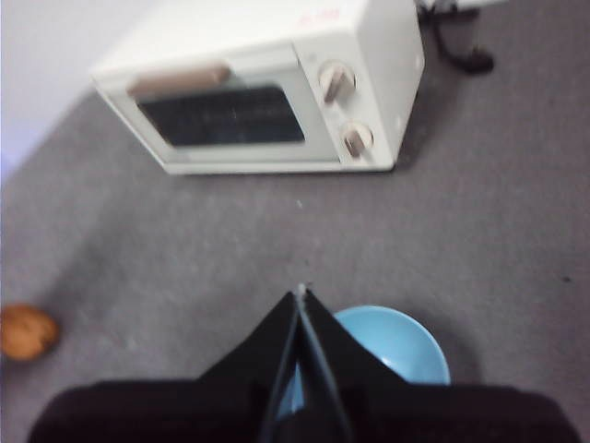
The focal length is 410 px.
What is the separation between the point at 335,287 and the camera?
0.438 m

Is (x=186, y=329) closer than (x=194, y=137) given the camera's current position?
Yes

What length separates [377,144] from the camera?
1.510ft

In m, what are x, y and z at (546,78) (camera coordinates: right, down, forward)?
(0.302, -0.175, 0.517)

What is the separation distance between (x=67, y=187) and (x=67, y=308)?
0.942ft

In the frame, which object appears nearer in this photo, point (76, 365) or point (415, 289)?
point (415, 289)

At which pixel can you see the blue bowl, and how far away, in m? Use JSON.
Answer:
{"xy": [397, 346], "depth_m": 0.357}

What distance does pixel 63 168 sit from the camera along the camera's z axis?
811 mm

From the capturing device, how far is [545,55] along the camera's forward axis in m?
0.543

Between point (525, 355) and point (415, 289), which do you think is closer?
point (525, 355)

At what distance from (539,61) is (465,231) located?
0.284 m

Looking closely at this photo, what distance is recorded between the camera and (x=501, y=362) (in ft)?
1.120

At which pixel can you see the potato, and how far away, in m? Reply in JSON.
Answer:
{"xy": [25, 331], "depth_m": 0.499}

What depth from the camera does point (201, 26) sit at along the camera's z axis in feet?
1.561

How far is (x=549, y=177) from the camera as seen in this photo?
16.95 inches

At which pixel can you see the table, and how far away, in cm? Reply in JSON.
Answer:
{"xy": [498, 211], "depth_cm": 42.6}

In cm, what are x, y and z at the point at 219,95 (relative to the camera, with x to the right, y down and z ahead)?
(-9.6, -14.5, 48.3)

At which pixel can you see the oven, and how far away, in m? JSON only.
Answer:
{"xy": [268, 82], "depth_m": 0.438}

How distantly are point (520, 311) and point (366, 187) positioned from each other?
220mm

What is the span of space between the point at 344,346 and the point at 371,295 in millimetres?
333

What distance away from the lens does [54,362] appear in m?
0.510
